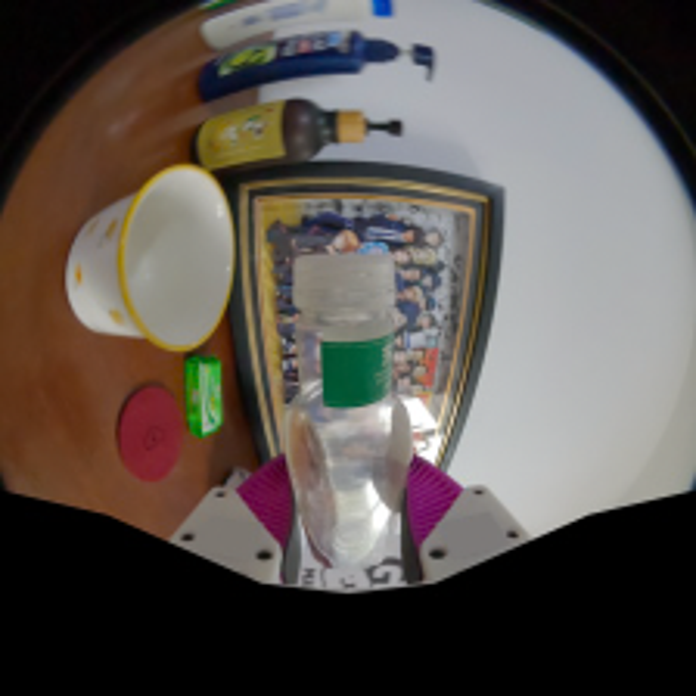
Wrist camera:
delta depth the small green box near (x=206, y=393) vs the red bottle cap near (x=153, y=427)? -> 65 mm
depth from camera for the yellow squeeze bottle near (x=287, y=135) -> 172 mm
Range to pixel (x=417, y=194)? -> 271 mm
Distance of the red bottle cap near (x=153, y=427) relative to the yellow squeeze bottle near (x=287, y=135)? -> 276 mm
